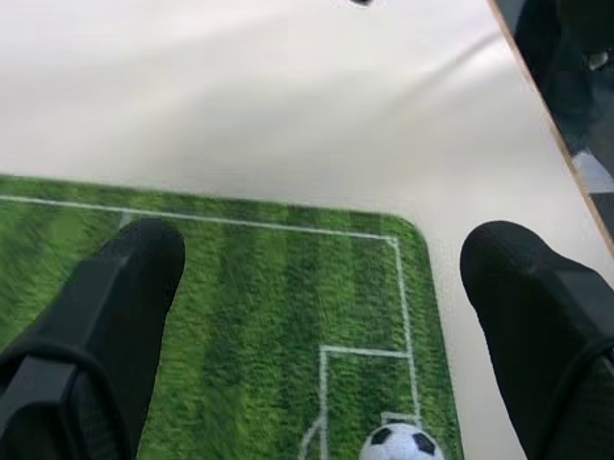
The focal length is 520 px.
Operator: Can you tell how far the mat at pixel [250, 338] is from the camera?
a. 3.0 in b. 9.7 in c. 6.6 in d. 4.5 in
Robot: c
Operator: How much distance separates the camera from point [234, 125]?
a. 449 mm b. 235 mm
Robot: b
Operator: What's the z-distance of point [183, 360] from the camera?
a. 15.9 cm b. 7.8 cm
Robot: a
